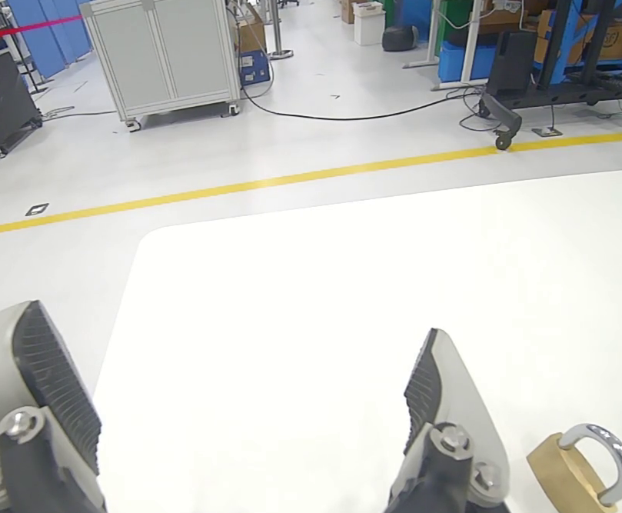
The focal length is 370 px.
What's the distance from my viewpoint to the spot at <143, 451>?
~0.23 m

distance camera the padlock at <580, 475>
~0.20 m

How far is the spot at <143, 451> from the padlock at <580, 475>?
~0.27 m

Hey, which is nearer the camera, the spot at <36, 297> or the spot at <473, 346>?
the spot at <473, 346>

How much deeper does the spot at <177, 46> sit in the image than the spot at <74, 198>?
~0.57 m

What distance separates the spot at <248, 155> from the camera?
~2.52 m

